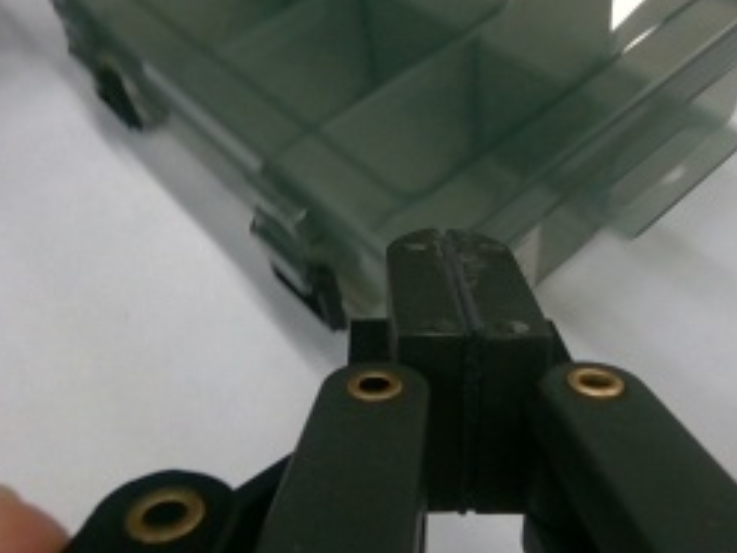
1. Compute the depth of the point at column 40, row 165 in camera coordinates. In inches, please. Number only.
9.1
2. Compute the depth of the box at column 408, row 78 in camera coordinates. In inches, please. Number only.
6.3
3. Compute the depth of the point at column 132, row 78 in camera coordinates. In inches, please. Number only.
7.8
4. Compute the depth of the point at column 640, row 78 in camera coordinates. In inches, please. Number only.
5.6
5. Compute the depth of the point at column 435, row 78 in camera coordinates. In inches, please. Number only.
6.3
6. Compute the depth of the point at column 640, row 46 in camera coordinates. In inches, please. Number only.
5.9
